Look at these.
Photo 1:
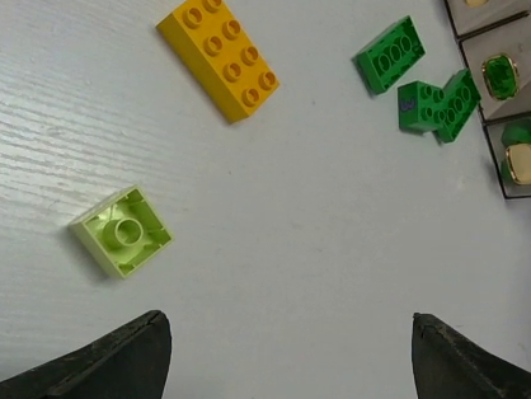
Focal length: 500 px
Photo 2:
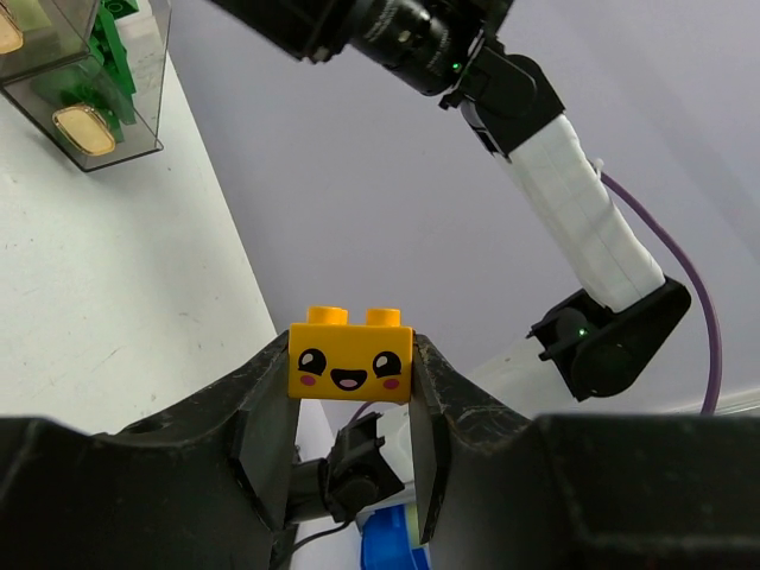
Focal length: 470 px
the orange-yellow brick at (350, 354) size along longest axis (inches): 1.3
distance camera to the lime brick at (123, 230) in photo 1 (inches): 9.2
